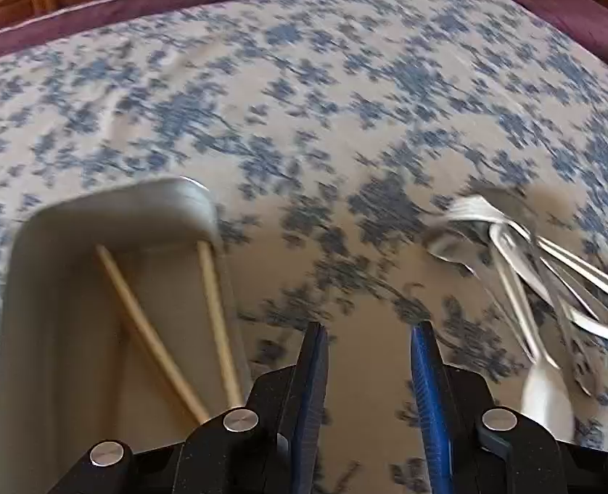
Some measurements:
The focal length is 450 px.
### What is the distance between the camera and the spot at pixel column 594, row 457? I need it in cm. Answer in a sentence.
Seen from the camera, the spot at pixel column 594, row 457 lies at a depth of 6.2 centimeters.

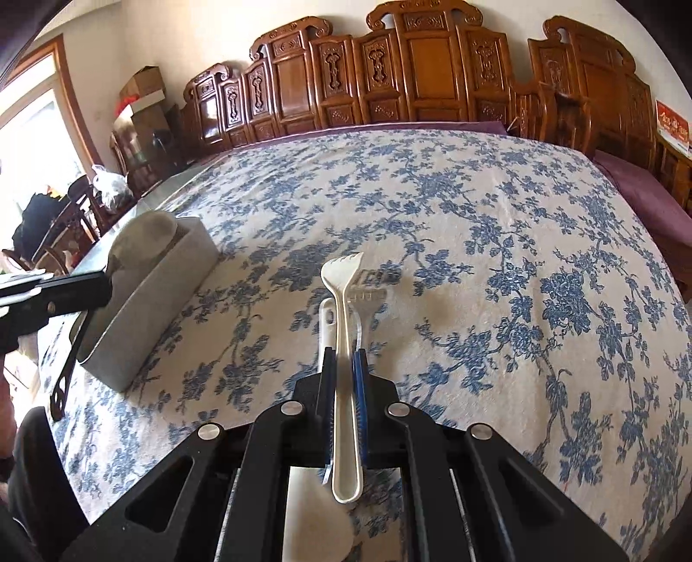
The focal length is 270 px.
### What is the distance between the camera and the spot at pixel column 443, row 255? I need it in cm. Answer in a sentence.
Seen from the camera, the spot at pixel column 443, row 255 lies at a depth of 21.1 centimeters.

